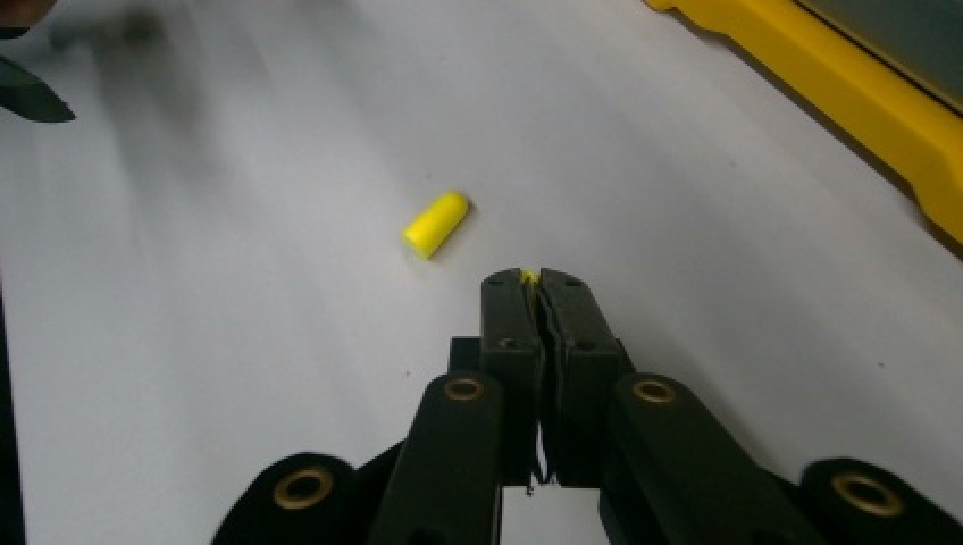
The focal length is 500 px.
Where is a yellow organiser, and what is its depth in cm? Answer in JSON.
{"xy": [900, 123], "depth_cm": 13.3}
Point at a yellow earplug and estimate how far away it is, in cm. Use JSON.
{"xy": [437, 221], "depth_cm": 16.6}
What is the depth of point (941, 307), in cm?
13.3
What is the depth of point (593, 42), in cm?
19.5
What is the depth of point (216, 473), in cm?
15.5
